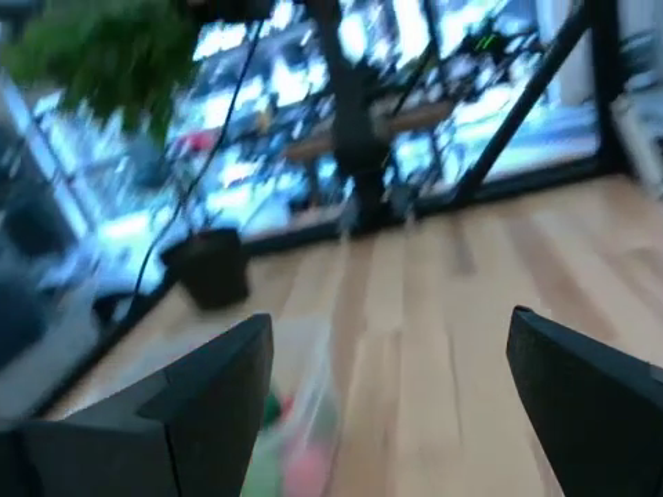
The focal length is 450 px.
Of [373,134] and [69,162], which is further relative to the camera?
[69,162]

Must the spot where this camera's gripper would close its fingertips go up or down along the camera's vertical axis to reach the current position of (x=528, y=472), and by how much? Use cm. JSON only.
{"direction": "down", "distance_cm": 11.6}

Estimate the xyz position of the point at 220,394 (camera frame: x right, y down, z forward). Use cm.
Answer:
(-1.8, 2.4, 7.5)

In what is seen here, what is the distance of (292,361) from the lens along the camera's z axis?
0.353m

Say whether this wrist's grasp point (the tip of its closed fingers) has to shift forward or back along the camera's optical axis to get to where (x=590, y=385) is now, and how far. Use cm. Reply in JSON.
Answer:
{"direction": "back", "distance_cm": 3.6}

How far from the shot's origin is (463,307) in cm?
45.2

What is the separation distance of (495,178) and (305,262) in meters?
0.332

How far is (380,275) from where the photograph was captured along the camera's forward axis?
0.580m

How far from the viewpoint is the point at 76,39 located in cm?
46.5

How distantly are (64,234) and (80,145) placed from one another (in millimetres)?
844

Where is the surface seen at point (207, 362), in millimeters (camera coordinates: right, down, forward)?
(-22, 20, 79)

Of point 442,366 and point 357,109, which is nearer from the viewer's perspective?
point 442,366

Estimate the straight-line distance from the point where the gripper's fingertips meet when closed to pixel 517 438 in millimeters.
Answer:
236

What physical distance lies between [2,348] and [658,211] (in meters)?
3.805

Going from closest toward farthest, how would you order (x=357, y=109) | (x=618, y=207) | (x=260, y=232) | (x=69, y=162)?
1. (x=618, y=207)
2. (x=357, y=109)
3. (x=260, y=232)
4. (x=69, y=162)

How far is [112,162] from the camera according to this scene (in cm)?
425.5

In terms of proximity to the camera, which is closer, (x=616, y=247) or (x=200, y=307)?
(x=616, y=247)

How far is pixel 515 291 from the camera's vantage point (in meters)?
0.449

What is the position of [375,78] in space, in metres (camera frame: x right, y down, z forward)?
(0.064, -0.249, 0.653)

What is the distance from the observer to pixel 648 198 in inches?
21.69

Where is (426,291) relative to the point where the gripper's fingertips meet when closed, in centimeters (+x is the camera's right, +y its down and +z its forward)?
(9.4, 2.9, 39.6)

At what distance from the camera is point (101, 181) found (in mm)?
4155

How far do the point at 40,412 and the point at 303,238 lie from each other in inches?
17.18

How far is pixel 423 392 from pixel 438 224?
0.372 m

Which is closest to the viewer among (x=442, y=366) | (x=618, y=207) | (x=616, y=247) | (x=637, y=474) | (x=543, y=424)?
(x=637, y=474)

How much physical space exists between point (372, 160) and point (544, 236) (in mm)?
269

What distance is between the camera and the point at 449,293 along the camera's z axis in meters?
0.487
